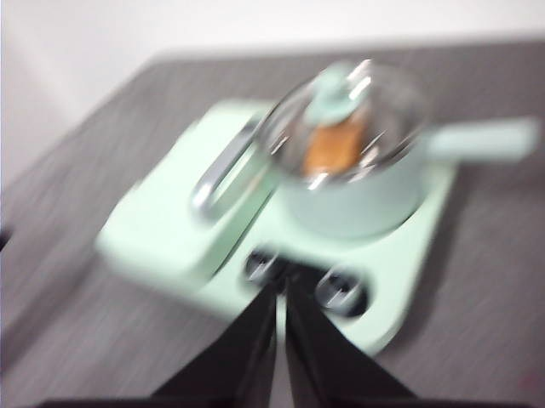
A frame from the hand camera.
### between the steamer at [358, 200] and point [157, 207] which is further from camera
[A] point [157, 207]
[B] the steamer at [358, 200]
[A]

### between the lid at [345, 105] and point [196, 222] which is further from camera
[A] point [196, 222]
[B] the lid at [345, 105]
[A]

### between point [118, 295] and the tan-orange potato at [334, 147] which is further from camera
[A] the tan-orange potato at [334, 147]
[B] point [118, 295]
[B]

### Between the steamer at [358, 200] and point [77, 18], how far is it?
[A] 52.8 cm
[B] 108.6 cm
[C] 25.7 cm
[B]

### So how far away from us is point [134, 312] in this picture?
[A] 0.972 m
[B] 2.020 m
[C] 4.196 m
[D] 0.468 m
[D]

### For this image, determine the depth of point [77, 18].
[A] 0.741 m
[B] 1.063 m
[B]

